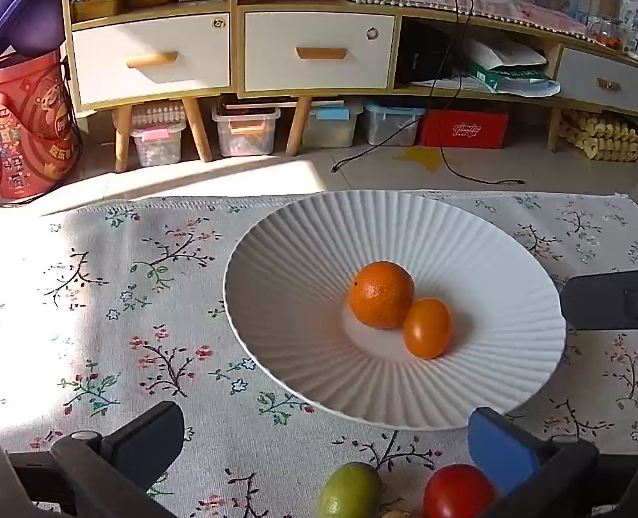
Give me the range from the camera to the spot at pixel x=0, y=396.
0.231 metres

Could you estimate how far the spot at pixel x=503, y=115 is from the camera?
1.338 metres

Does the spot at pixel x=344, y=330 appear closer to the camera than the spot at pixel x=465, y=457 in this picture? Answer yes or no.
no

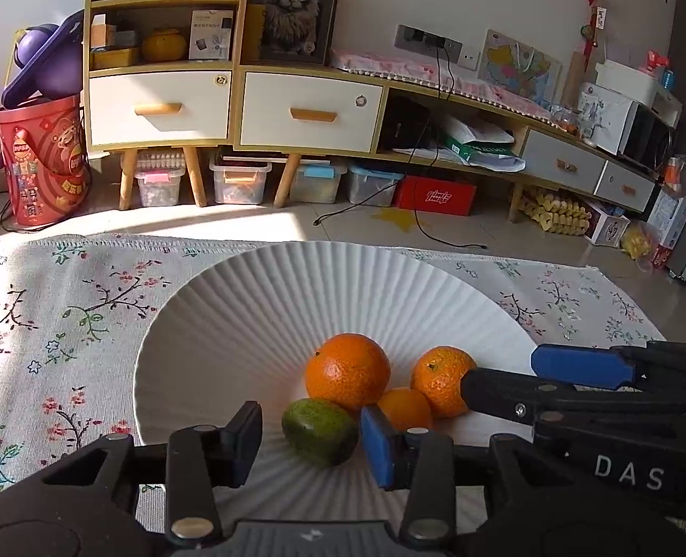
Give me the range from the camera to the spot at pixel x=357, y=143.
1.060 metres

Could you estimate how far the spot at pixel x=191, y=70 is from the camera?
0.818 metres

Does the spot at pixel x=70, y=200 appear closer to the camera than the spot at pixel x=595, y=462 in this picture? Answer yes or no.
no

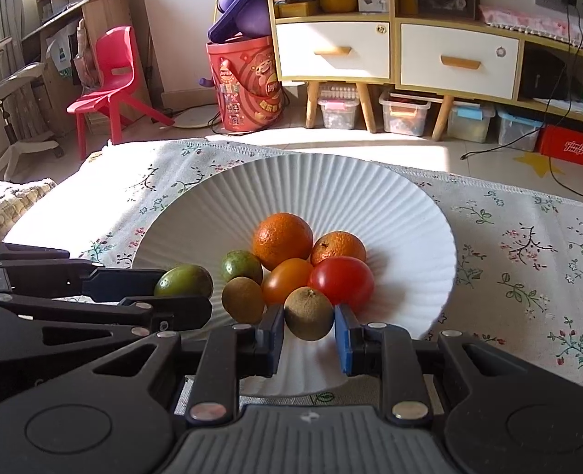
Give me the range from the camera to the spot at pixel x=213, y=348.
0.082 metres

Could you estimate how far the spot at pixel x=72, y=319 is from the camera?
0.106 metres

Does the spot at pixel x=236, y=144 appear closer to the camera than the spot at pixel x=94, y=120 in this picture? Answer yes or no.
yes

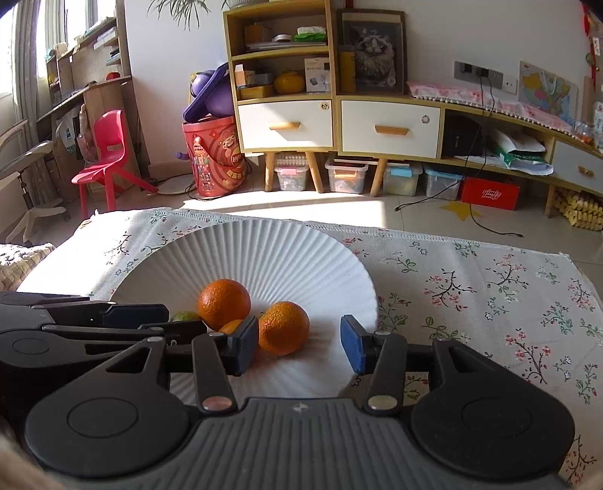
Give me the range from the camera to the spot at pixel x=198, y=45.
1.026 metres

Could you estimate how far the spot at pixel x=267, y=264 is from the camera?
0.249 metres

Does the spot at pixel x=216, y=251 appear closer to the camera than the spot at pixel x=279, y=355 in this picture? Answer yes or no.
no

